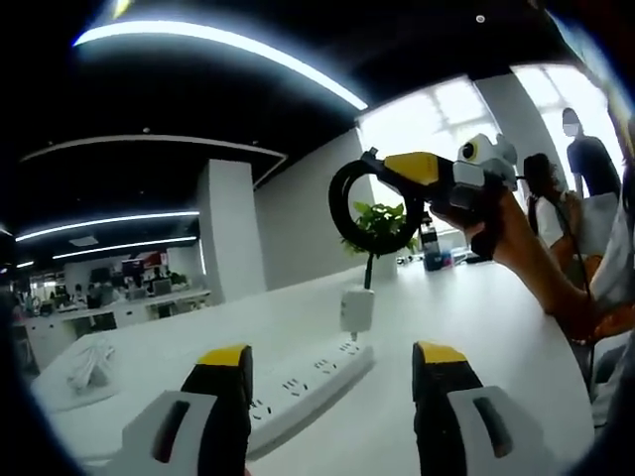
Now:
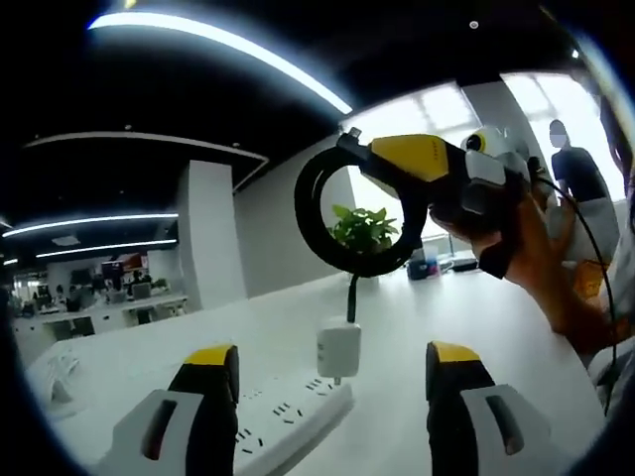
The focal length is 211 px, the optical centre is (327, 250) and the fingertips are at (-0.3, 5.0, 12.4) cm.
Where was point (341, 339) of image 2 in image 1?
[359, 300]
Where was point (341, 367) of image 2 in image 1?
[359, 323]
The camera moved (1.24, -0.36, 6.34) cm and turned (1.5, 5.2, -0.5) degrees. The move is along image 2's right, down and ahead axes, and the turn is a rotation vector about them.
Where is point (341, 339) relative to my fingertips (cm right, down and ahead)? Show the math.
In image 1: (359, 300)
Lens distortion: too large to triangulate
Depth ~ 15.7 cm
Right of the camera ~ 1.1 cm
Down from the camera ~ 7.1 cm
From the fingertips = (right, down, depth) - fingertips = (1.1, 7.1, 15.7) - (-0.3, 5.0, 12.4) = (1.4, 2.1, 3.3) cm
Between the fingers? no
